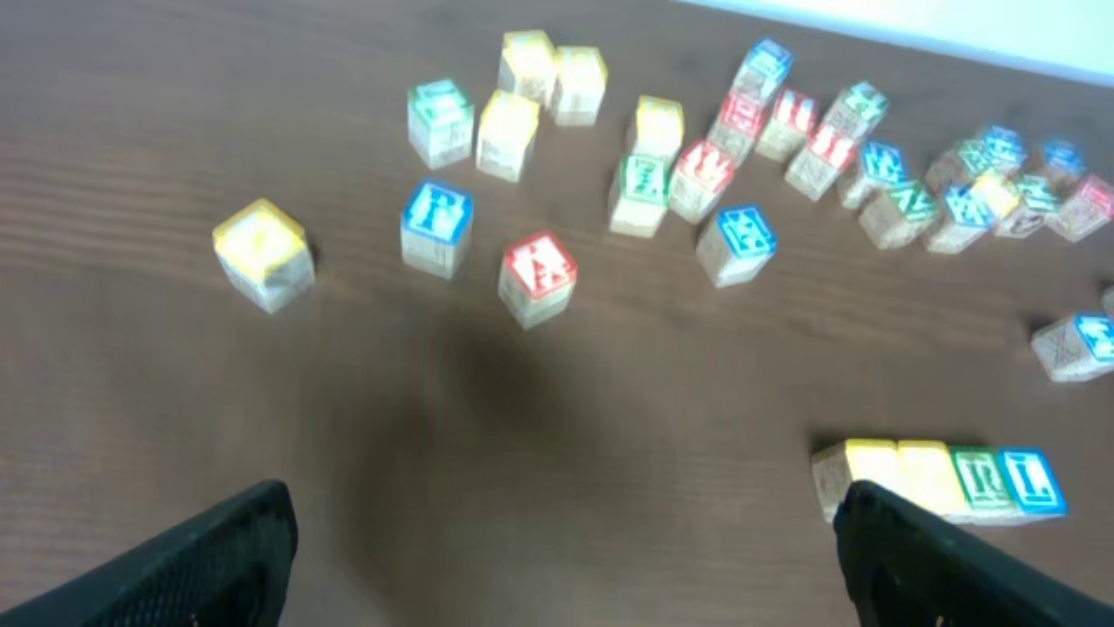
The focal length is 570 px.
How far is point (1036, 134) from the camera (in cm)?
51.9
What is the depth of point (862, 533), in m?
0.09
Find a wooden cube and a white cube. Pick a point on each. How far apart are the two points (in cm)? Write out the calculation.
Wooden cube: at (261, 244), depth ≈ 26.6 cm
White cube: at (540, 267), depth ≈ 29.2 cm
Gap in the image plane ≈ 13.1 cm
Depth gap = 29.2 - 26.6 = 2.6 cm
Straight-line distance = √(gap in the image plane² + depth gap²) = √(13.1² + 2.6²) = 13.4 cm
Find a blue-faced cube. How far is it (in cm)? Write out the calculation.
Location: (737, 246)
Edge pixels: (704, 264), (768, 226)
Size in pixels = √((768 - 704)² + (264 - 226)²) = 74 px
True size ≈ 4.4 cm
Depth = focal length × true size / size in pixels = 570 × 4.4 / 74 = 33.9 cm
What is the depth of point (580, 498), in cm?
26.7
